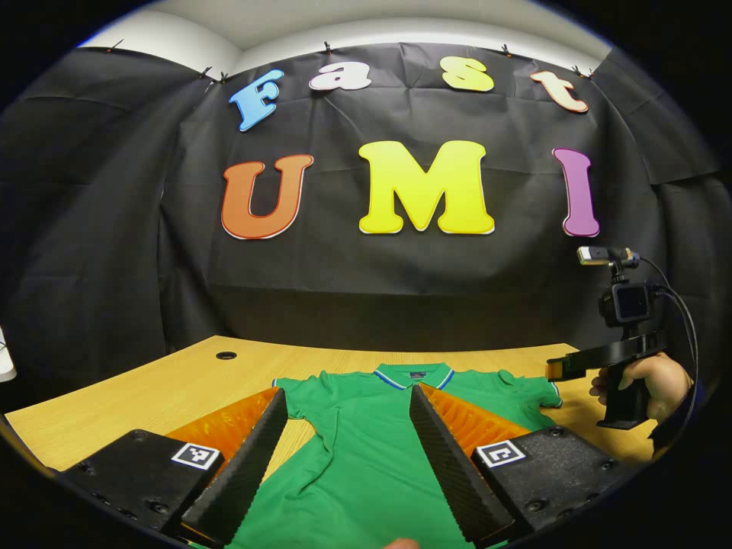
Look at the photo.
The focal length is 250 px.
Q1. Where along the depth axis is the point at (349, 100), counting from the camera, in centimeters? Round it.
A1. 59 cm

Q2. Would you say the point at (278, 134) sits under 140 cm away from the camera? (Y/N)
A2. Y

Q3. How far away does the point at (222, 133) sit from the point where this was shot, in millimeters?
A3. 619 mm

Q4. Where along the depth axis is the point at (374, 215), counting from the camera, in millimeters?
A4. 599 mm

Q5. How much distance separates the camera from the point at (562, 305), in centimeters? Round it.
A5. 53 cm

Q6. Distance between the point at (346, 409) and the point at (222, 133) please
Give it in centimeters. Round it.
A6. 99 cm

